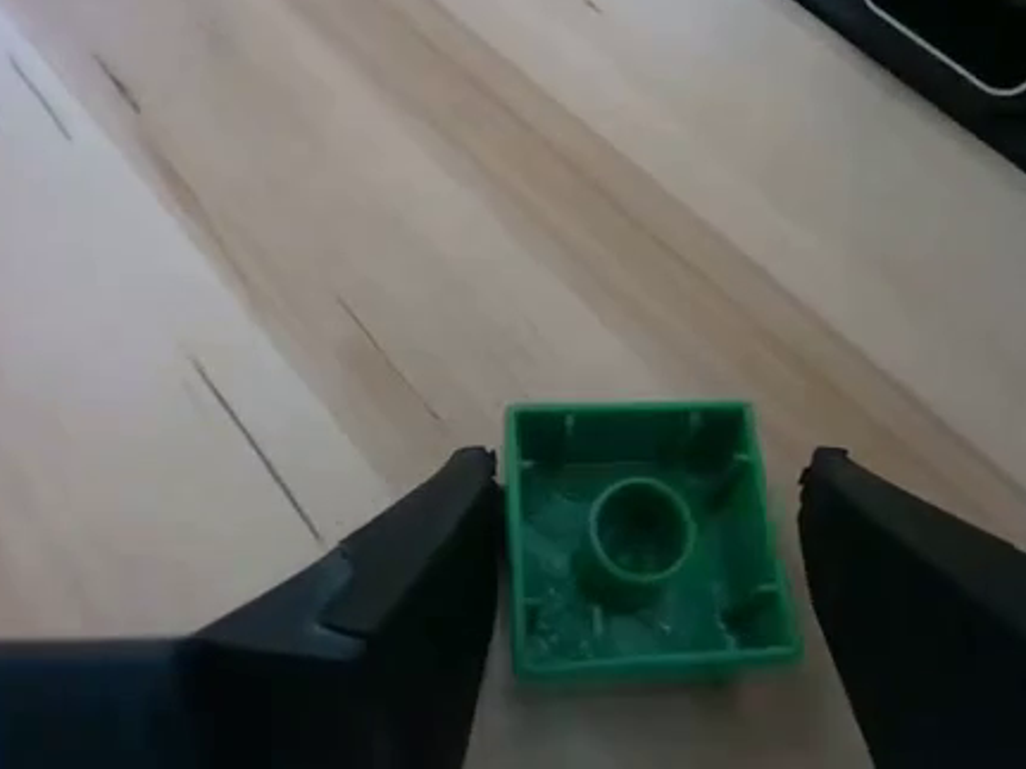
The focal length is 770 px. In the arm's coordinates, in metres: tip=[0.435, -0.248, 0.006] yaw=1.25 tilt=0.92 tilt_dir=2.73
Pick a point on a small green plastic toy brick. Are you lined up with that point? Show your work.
Small green plastic toy brick: at (646, 536)
Where the gripper would land if lowered straight down: (653, 482)
Gap right in the image ≈ -0.003 m
Gap up in the image ≈ -0.010 m
Image right, in the arm's axes = (cos(yaw), sin(yaw)) = (cos(1.25), sin(1.25)) = (0.315, 0.949)
Image up, in the arm's axes = (-sin(yaw), cos(yaw)) = (-0.949, 0.315)
Move = gap right * image right + gap up * image up = -0.003 * (0.315, 0.949) + (-0.010) * (-0.949, 0.315) = (0.009, -0.006) m
Goal = tip + move = (0.435, -0.248) + (0.009, -0.006) = (0.444, -0.254) m
Distance to move = sqrt(0.009^2 + (-0.006)^2) = 0.011 m
Lined up (within 0.02 m)? 0.011 < 0.02, so yes
